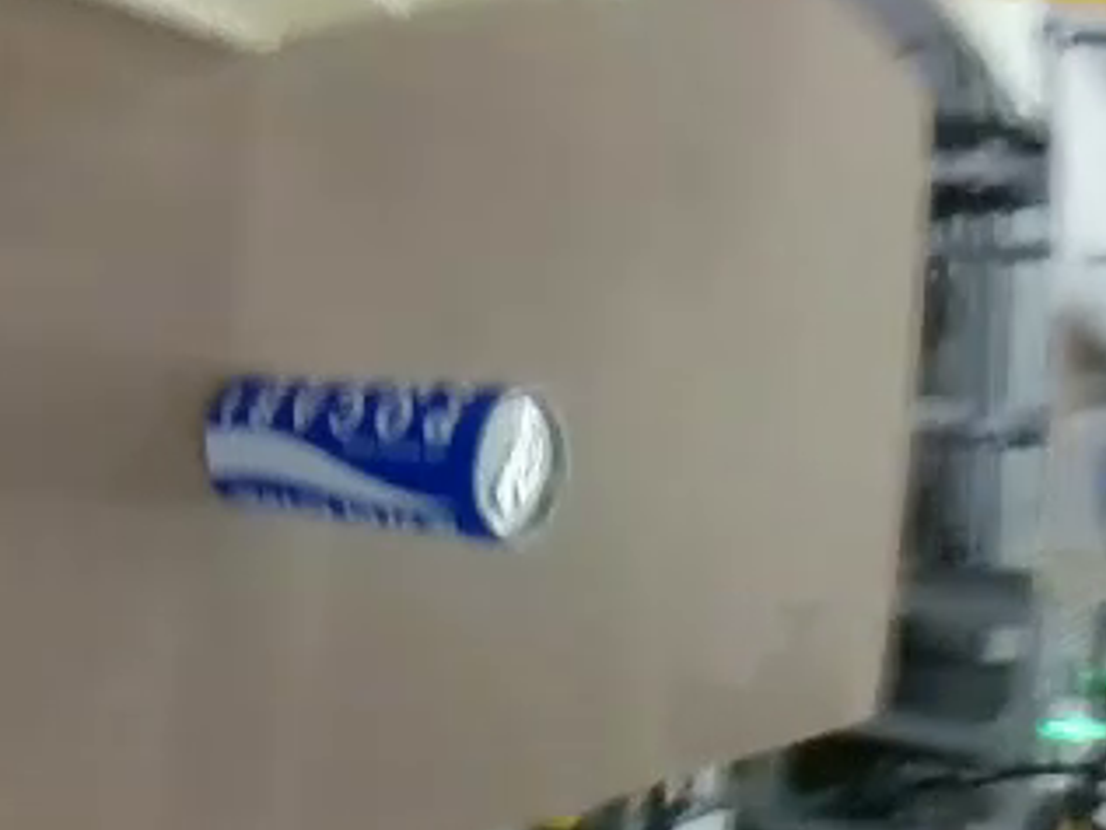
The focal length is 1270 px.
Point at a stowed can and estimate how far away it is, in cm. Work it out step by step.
Location: (358, 450)
Opposite edges: (376, 524), (389, 384)
Size in the image = sqrt((389 - 376)**2 + (524 - 384)**2) = 141 px
Real size ~ 4.6 cm
Depth = focal length * real size / size in the image = 1270 * 4.6 / 141 = 41.4 cm
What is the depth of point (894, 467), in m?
1.057
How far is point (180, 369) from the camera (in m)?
0.462
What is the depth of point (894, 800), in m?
2.893
